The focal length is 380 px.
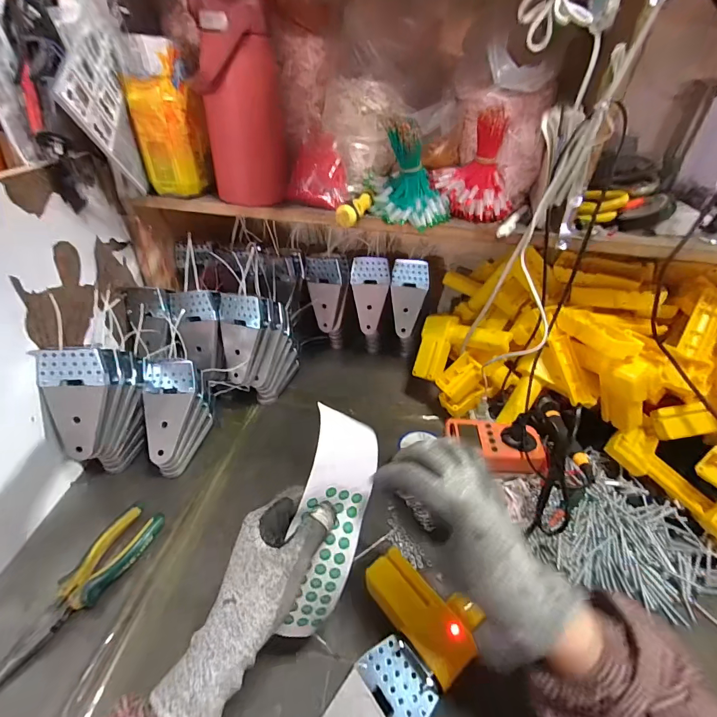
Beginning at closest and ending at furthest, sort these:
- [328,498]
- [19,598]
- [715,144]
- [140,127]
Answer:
[328,498] → [19,598] → [140,127] → [715,144]

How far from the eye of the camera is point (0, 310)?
397 mm

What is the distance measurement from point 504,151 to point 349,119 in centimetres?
21.0

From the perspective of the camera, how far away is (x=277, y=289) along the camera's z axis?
656mm

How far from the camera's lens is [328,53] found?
1.636ft

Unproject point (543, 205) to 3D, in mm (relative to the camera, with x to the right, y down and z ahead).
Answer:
(226, -187, 467)

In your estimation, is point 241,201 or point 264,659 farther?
point 241,201

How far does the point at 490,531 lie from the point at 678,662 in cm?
14.8

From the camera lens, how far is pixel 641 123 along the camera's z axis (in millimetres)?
597

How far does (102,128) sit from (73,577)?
49.1 centimetres

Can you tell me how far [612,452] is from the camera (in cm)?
53.0

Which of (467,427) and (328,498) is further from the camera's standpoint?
(467,427)

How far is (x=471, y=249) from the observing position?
75.3 centimetres

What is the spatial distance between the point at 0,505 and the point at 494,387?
25.11 inches

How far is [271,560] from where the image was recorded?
0.927 feet

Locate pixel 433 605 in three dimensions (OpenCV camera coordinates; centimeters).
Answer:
(7.1, 23.5, 36.6)

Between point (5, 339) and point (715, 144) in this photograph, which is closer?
point (5, 339)

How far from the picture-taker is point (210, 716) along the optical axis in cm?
24.0

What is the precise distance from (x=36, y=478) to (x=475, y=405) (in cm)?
59.9

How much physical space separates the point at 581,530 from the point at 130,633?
1.706 ft

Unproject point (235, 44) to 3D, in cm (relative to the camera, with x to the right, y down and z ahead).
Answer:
(-13.2, -33.7, 41.1)

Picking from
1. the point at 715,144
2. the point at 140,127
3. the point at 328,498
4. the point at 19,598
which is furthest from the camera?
the point at 715,144

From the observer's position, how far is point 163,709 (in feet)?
0.758
